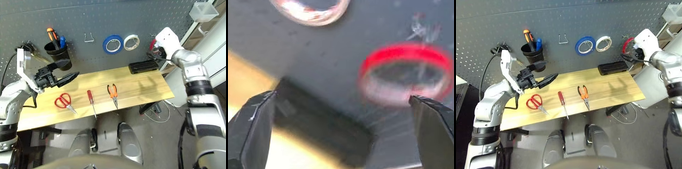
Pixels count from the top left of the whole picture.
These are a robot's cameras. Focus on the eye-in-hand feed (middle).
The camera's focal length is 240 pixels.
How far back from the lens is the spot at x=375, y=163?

54 cm from the camera.

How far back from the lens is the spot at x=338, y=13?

25 cm from the camera.

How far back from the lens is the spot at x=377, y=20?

26 cm from the camera.

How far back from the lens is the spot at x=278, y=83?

39 cm from the camera.

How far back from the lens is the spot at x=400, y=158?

49 cm from the camera.

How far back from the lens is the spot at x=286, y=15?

29 cm from the camera.

